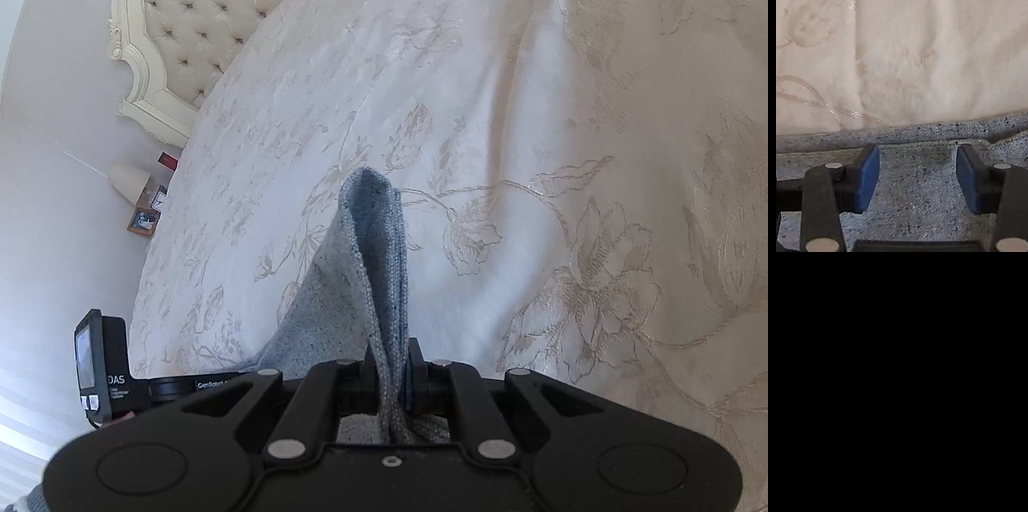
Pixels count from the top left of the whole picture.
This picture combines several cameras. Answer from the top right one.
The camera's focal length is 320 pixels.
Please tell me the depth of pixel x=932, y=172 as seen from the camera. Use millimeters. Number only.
174
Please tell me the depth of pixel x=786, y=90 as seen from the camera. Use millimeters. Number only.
204
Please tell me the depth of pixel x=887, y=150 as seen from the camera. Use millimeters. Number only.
179
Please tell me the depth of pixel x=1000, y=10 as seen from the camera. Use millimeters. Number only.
191
